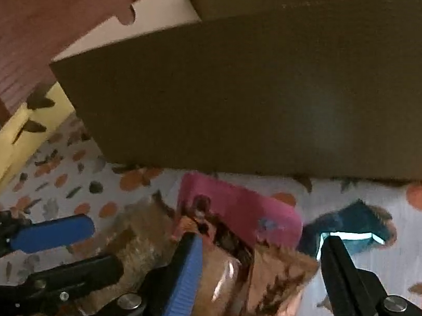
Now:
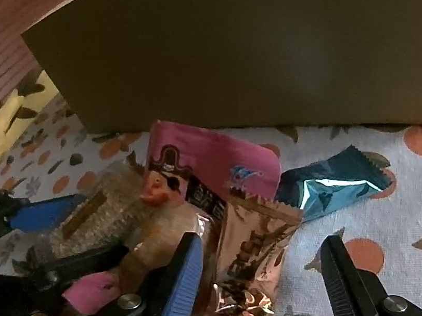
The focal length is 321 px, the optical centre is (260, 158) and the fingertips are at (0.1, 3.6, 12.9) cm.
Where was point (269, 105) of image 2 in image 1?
[287, 157]
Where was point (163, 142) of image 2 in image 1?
[195, 192]
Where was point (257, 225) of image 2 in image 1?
[281, 271]
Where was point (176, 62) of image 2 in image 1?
[204, 113]
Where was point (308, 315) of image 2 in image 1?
out of view
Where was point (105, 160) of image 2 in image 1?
[126, 192]
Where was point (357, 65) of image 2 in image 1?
[370, 131]
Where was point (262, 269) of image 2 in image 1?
[284, 307]
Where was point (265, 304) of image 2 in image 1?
out of view
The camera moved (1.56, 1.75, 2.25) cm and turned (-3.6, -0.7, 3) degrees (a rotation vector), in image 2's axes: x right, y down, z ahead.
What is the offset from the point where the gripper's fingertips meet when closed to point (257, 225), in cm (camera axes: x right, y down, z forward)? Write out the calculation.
Match in image 1: (281, 271)
Lens distortion: small
Without the rotation = (281, 271) rotated by (3.6, 0.7, -3) degrees = (290, 248)
Shift in x = 290 − 257 = 33 px
Pixels from centre = 290 − 260 = 30 px
Depth = (focal length × move right − pixels from centre × move ahead) / shift = (321 × 1.56 − 30 × 2.25) / 33 = (500.76 − 67.5) / 33 = 433.26 / 33 = 13.1 cm
Right of the camera = (x − centre x) × depth / focal length = (257 − 260) × 13.1 / 321 = -0.1 cm
Down from the camera = (y − centre y) × depth / focal length = (225 − 158) × 13.1 / 321 = 2.7 cm
From the fingertips = (right, down, depth) − fingertips = (-0.1, 2.7, 13.1) − (0.1, 3.6, 12.9) = (-0.2, -0.9, 0.2) cm
Between the fingers? yes
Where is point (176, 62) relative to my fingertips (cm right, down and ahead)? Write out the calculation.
Match in image 1: (204, 113)
Lens distortion: too large to triangulate
Depth by eye ≈ 18.5 cm
Right of the camera ≈ -5.2 cm
Down from the camera ≈ -5.9 cm
From the fingertips = (right, down, depth) − fingertips = (-5.2, -5.9, 18.5) − (0.1, 3.6, 12.9) = (-5.3, -9.5, 5.6) cm
Between the fingers? no
